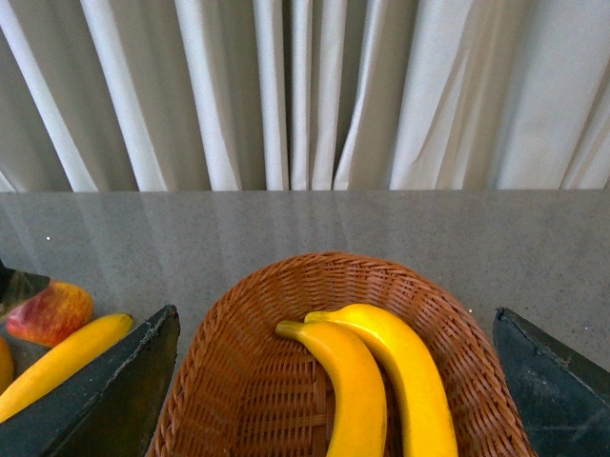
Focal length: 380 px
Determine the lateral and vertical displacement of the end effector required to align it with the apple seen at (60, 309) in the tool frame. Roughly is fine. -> left 243 mm, down 175 mm
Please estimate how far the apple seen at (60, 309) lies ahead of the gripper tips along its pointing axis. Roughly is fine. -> 198 mm
